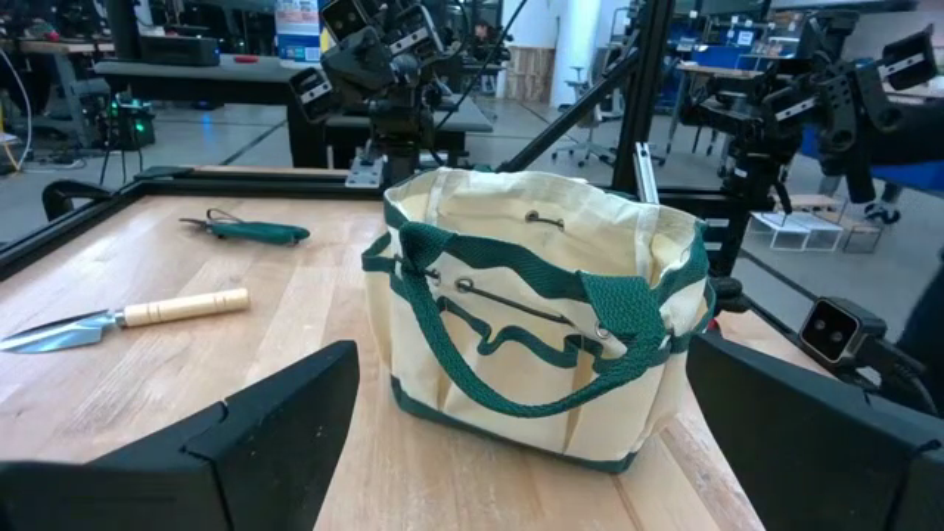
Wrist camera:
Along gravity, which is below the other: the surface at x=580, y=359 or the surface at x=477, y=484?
surface at x=477, y=484
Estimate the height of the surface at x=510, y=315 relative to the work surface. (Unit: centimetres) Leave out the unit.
11.3
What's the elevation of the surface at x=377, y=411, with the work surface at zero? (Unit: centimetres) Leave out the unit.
0.0
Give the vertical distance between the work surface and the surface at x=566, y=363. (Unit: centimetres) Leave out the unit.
10.1
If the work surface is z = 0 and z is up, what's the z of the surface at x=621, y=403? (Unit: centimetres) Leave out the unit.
7.6
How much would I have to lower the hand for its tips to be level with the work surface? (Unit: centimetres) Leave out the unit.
16.8
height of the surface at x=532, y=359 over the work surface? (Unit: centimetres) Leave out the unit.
9.6
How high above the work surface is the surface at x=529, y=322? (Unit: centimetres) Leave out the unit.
11.3
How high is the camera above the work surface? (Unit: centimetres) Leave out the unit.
23.3
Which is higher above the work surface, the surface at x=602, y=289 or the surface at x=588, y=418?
surface at x=602, y=289
